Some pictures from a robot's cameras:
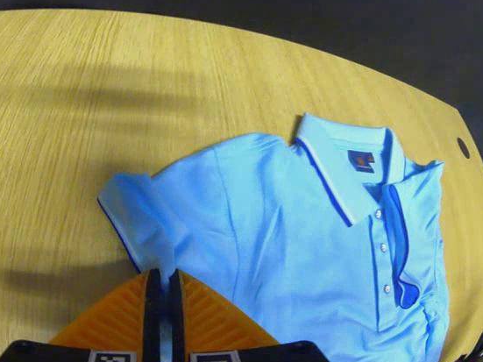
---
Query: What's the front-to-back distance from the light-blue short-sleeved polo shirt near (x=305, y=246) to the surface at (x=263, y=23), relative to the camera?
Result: approx. 10.3 centimetres
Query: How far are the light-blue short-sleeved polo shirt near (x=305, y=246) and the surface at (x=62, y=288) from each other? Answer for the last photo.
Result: approx. 18.1 centimetres
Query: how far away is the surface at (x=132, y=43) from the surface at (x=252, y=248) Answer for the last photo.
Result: approx. 25.6 centimetres
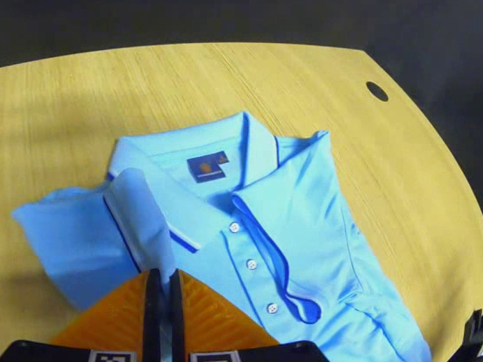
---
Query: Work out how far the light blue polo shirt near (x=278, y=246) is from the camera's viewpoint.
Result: approx. 22.7 centimetres
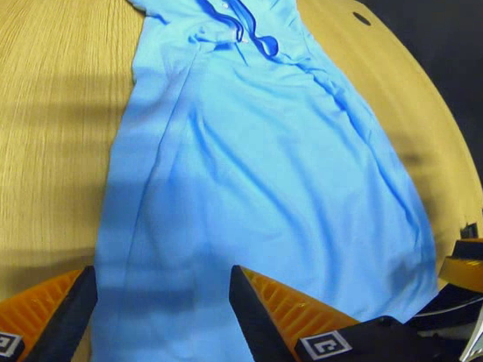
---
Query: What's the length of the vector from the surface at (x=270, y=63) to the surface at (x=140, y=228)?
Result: approx. 25.6 centimetres
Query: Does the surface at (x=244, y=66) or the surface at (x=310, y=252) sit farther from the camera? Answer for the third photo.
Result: the surface at (x=244, y=66)
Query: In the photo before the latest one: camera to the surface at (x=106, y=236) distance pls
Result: approx. 17.4 centimetres
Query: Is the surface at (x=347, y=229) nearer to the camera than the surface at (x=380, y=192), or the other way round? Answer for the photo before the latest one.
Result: the surface at (x=347, y=229)
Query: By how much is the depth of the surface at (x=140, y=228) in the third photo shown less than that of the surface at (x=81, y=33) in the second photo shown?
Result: 6.3 centimetres
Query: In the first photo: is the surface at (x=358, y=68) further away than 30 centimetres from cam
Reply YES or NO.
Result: YES
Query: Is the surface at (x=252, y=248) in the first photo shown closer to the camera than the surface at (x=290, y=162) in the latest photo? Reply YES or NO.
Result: YES
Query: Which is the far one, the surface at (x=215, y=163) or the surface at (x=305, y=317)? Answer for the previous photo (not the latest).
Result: the surface at (x=215, y=163)
